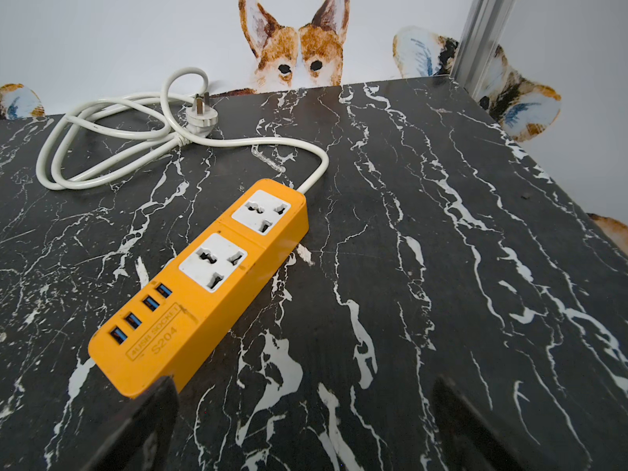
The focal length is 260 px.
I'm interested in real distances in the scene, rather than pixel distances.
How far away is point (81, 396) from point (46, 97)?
452mm

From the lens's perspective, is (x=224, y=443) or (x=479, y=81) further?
(x=479, y=81)

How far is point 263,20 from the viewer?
36.2cm

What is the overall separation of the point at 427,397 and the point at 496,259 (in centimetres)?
11.6

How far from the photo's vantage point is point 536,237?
0.218 m

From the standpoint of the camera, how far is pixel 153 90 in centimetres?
39.8

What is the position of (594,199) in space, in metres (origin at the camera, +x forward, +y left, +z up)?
(0.284, -0.292, 0.035)

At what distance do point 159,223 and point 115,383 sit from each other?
0.460ft

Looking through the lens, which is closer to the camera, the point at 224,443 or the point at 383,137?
the point at 224,443

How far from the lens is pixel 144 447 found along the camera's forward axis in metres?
0.068

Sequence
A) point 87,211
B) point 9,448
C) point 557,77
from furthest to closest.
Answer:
point 557,77 → point 87,211 → point 9,448

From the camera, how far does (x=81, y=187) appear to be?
260mm

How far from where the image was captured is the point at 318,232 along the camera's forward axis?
0.225 meters

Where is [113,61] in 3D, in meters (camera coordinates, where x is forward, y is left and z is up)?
(0.367, 0.285, 0.231)

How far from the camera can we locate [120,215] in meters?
0.245

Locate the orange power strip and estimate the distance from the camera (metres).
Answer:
(201, 285), 0.160 metres

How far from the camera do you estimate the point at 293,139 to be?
0.299 meters

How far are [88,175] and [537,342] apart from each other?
1.341 feet
